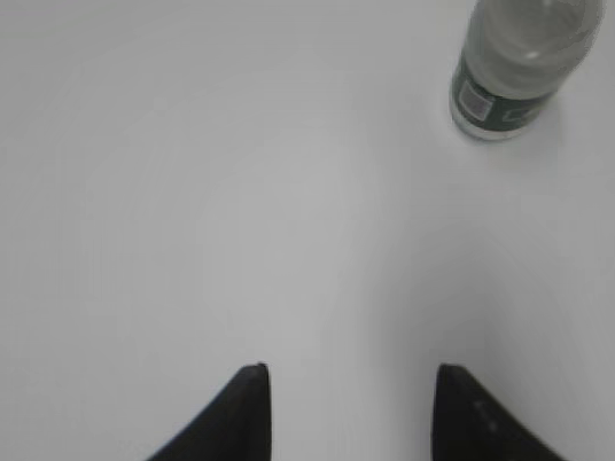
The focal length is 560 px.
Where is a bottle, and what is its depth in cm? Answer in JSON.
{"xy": [524, 45], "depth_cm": 25.4}
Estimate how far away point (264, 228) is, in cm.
37.4
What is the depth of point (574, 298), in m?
0.352
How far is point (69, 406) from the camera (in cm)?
37.1
